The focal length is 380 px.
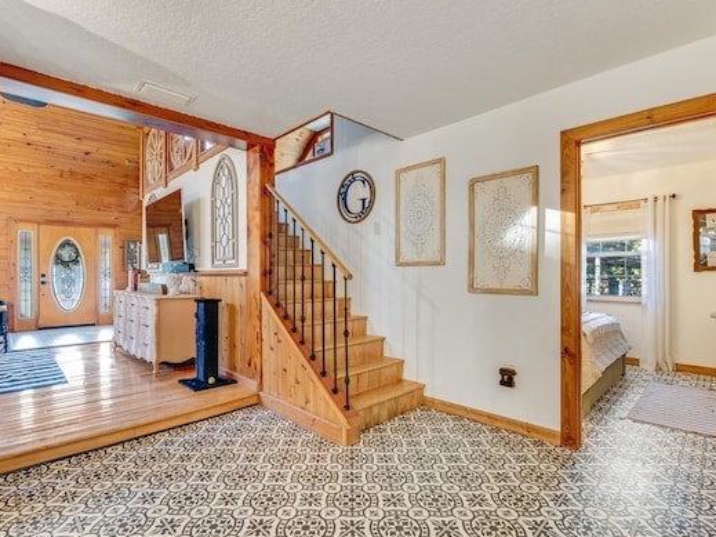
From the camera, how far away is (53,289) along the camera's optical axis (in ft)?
24.4

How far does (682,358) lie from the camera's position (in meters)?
4.87

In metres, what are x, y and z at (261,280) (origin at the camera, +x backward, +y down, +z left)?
(-3.45, 0.12, 0.90)

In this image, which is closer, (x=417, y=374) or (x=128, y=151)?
(x=417, y=374)

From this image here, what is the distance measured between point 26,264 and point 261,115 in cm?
718

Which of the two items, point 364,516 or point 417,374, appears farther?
point 417,374

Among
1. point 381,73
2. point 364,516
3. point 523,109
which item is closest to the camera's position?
point 364,516

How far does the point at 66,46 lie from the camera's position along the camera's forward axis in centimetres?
203

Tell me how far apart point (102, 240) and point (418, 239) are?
758 cm

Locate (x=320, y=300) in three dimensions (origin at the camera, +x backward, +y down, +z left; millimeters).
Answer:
(-3941, 334, 396)

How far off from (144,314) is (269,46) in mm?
3362

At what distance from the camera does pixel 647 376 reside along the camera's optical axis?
4629mm

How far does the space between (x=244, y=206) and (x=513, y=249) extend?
2.62 meters

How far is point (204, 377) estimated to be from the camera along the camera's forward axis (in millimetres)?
3635

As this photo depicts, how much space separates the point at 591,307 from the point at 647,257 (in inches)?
40.6

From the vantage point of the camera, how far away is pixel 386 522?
179 centimetres

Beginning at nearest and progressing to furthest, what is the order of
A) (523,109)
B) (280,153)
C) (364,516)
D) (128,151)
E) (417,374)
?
1. (364,516)
2. (523,109)
3. (417,374)
4. (280,153)
5. (128,151)

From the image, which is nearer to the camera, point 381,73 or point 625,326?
point 381,73

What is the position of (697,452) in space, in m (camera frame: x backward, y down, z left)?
(-2.60, 1.23, -2.26)

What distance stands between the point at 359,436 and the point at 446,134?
8.47 feet

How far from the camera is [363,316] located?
399 centimetres

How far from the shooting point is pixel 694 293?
4848 millimetres

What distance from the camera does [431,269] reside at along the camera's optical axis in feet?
11.2
